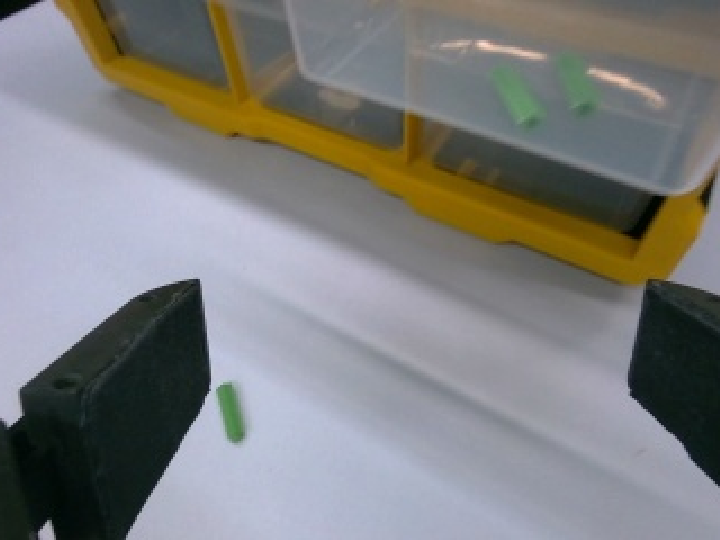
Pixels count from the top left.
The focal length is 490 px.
Measured from the camera, the pulled-out drawer at (527, 102) is 11.3 centimeters away.
Looking through the camera, point (228, 511) is about 18.7 centimeters away.
As far as I can tell, point (462, 311) is 23.3 centimeters from the camera.
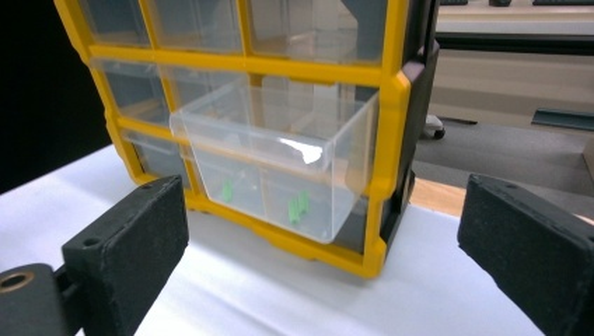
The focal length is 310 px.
Measured from the camera, point (559, 153) is 166.0 centimeters away.
Looking through the camera, the pulled-out drawer at (278, 157) is about 16.9 centimeters away.
As far as I can tell, point (173, 172) is 42.8 centimeters from the camera.
